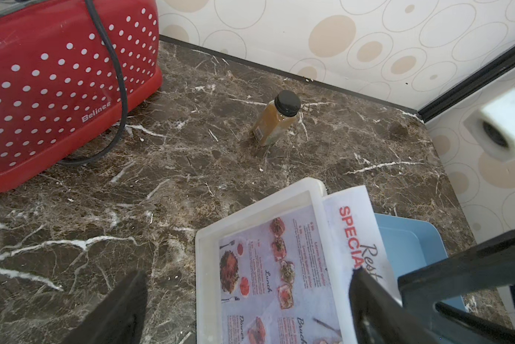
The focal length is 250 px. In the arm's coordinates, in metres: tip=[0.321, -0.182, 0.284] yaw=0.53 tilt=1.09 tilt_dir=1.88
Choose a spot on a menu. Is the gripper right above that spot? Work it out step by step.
Menu: pixel (280, 322)
Where the gripper would land: (162, 306)
Offset right in the picture ≈ 0.079 m
Offset up in the picture ≈ -0.014 m
Picture right, in the arm's axes = (cos(yaw), sin(yaw)) = (cos(0.53), sin(0.53)) = (0.863, 0.506)
Picture up, in the arm's axes = (-sin(yaw), cos(yaw)) = (-0.506, 0.863)
Move = offset right × picture right + offset up × picture up = 0.079 × (0.863, 0.506) + (-0.014) × (-0.506, 0.863) = (0.075, 0.028) m
Target = tip + move = (0.321, -0.182) + (0.075, 0.028) = (0.396, -0.154) m
Distance to move = √(0.075² + 0.028²) = 0.080 m
Lined up (within 0.02 m)? 0.080 ≥ 0.02, so no
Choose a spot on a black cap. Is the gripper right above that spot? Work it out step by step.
Black cap: pixel (285, 100)
Where the gripper would land: (162, 306)
Offset right in the picture ≈ 0.134 m
Offset up in the picture ≈ 0.262 m
Picture right, in the arm's axes = (cos(yaw), sin(yaw)) = (cos(0.53), sin(0.53)) = (0.863, 0.506)
Picture up, in the arm's axes = (-sin(yaw), cos(yaw)) = (-0.506, 0.863)
Move = offset right × picture right + offset up × picture up = 0.134 × (0.863, 0.506) + 0.262 × (-0.506, 0.863) = (-0.017, 0.294) m
Target = tip + move = (0.321, -0.182) + (-0.017, 0.294) = (0.304, 0.112) m
Distance to move = √((-0.017)² + 0.294²) = 0.294 m
Lined up (within 0.02 m)? 0.294 ≥ 0.02, so no
